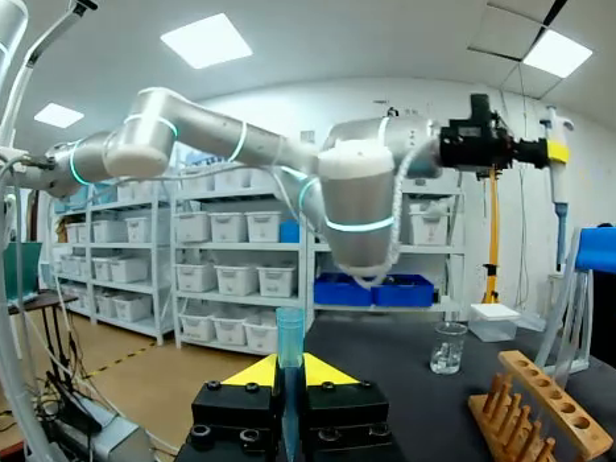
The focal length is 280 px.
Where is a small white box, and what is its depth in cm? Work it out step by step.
Position in the image: (228, 227)
Endpoints: (211, 227), (247, 227)
Apparent size = 247 − 211 = 36 px
Real size ≈ 29.5 cm
Distance from the camera = focal length × real size ÷ apparent size = 280 × 29.5 ÷ 36 = 229.4 cm
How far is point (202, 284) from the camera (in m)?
2.207
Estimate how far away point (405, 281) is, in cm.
206.8
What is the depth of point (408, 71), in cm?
210.2
